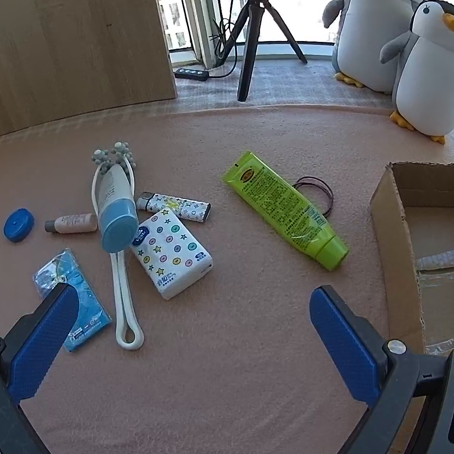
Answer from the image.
What's the depth of the lime-green tube located at (x=262, y=187) in this frame? Reply in plain English.
Along the camera's viewing axis, the lime-green tube located at (x=262, y=187) is 276mm out.
Find the true width of the lime-green tube located at (x=262, y=187). Reply in plain English.
The estimated width of the lime-green tube located at (x=262, y=187) is 42mm.
How far is the plain brown cardboard box located at (x=425, y=228) located from the lime-green tube located at (x=262, y=187)? Reply in plain English.
The estimated distance from the lime-green tube located at (x=262, y=187) to the plain brown cardboard box located at (x=425, y=228) is 196mm.
